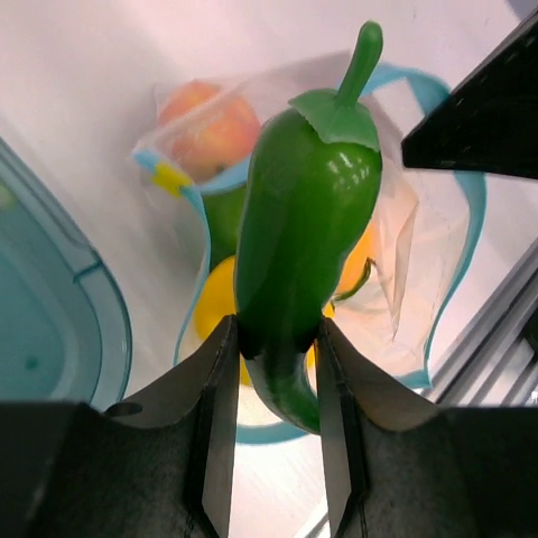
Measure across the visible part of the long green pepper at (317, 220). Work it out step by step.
True span ≈ 3.0 cm
Edge pixels: (244, 202), (363, 232)
Apparent span = √((363 - 244)² + (232 - 202)²) = 123 px
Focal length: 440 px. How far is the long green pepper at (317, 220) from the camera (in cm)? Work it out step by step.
Depth = focal length × true span / apparent span = 440 × 3.0 / 123 = 10.7 cm
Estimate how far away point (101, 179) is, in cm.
32.6
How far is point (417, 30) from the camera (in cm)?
50.1
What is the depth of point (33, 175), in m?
0.244
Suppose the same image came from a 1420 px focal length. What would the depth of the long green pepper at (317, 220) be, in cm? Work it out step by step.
Depth = focal length × true span / apparent span = 1420 × 3.0 / 123 = 34.6 cm
